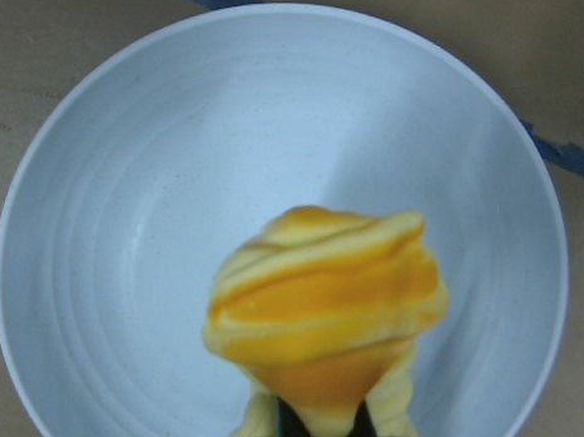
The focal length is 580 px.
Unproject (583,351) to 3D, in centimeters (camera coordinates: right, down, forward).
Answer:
(12.1, 5.5, 24.7)

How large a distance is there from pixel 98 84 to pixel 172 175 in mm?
45

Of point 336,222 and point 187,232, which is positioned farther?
point 187,232

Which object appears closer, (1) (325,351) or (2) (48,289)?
(1) (325,351)

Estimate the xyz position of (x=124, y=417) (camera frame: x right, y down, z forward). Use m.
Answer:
(-0.066, 0.078, 0.228)

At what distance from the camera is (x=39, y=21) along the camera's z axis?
0.202 m

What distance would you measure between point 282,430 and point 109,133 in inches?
4.80

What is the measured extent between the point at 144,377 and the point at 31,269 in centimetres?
6.2

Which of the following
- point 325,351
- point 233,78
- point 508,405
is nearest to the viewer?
point 325,351

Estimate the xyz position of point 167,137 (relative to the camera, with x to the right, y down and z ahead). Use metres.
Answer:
(-0.045, -0.030, 0.210)

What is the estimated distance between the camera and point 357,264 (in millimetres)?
127

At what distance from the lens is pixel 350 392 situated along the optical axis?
0.125 metres

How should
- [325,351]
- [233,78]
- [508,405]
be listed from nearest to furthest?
[325,351] → [233,78] → [508,405]

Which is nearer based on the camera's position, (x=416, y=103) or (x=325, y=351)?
(x=325, y=351)

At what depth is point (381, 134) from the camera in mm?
217

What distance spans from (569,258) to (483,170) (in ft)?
0.191

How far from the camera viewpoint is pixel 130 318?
22.5 cm

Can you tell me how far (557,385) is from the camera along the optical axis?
25.0 cm

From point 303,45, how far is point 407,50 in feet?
0.114

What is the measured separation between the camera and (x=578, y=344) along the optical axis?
0.809 ft

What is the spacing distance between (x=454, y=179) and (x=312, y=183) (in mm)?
53

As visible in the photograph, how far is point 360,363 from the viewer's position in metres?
0.124

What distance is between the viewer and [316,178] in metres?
0.220
